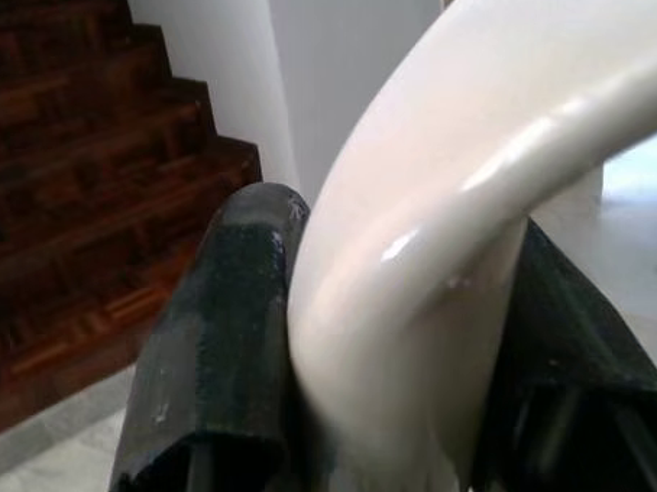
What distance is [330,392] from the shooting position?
58mm

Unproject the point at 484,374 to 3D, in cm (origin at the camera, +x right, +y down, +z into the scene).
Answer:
(1.6, 1.3, 6.2)

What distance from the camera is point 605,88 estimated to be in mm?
57

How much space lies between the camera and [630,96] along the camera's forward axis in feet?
0.184

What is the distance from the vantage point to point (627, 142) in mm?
60

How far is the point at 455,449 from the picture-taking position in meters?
0.064

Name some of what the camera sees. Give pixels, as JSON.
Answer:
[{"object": "dustpan handle", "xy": [463, 204]}]

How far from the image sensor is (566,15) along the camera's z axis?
0.061 meters

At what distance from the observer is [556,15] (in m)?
0.062

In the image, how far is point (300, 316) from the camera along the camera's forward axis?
0.197 feet

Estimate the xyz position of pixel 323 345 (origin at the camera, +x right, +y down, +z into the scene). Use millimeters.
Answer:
(-1, 10, 57)
